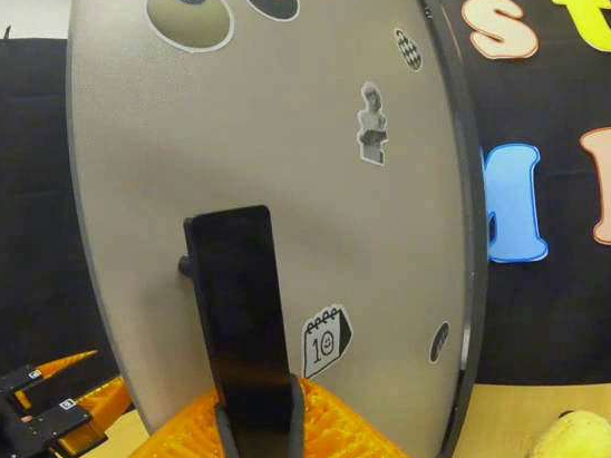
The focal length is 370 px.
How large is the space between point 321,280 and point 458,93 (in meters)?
0.294

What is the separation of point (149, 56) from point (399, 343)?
0.268m

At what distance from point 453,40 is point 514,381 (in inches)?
35.55

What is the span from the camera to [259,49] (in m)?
0.152

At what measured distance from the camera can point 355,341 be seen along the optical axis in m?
0.213

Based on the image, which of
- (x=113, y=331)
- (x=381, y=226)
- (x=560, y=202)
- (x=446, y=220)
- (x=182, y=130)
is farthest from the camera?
(x=560, y=202)

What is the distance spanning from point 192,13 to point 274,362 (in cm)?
16.4

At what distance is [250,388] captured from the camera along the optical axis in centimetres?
10.6

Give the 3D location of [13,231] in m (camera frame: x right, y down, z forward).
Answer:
(-0.739, 0.003, 0.681)

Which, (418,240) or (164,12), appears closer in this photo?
(164,12)

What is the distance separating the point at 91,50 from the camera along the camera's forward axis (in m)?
0.093

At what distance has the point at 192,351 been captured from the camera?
0.398ft

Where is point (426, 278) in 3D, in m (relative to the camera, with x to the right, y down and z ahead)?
(0.105, 0.047, 0.290)

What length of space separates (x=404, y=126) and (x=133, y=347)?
0.814ft

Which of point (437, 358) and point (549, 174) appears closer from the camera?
point (437, 358)

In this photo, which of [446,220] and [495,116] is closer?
[446,220]

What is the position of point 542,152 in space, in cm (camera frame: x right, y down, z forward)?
(56.3, -20.4, 68.5)

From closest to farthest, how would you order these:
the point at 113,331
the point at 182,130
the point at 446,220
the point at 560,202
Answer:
1. the point at 113,331
2. the point at 182,130
3. the point at 446,220
4. the point at 560,202

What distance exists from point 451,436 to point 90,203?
55.9cm

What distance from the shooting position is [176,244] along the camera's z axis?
0.121 meters

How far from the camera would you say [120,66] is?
10.2 centimetres

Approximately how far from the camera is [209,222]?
0.314 ft

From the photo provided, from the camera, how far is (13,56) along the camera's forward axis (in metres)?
0.648
